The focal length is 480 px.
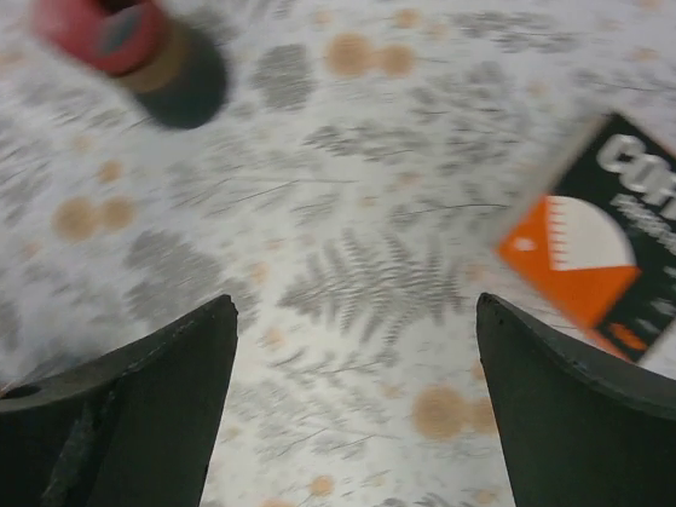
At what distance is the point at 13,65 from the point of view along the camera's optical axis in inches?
17.67

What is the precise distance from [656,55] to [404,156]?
223 mm

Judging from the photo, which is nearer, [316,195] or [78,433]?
[78,433]

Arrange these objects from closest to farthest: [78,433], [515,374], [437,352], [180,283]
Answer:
[78,433] < [515,374] < [437,352] < [180,283]

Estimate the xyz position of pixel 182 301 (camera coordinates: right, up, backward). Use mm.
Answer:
(-138, -43, -425)

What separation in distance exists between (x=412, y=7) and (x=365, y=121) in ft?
0.349

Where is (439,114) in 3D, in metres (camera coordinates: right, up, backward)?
(0.087, 0.118, -0.397)

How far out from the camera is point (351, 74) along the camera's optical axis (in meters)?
0.407

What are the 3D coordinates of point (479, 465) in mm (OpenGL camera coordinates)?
(118, -177, -391)

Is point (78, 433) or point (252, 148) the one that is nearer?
point (78, 433)

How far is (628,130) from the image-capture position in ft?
1.045

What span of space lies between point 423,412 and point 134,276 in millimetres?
280

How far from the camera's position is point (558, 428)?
86 millimetres

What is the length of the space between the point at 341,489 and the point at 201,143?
1.065 ft

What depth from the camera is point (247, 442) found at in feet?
1.367

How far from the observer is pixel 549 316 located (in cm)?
38.4

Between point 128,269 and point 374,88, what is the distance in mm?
270

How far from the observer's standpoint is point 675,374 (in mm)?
371

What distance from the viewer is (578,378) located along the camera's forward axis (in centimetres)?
7.9

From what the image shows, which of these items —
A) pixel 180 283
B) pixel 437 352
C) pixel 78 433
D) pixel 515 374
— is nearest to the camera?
pixel 78 433

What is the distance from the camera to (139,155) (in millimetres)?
432

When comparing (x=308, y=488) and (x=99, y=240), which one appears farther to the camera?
(x=99, y=240)

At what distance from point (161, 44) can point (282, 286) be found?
0.206m
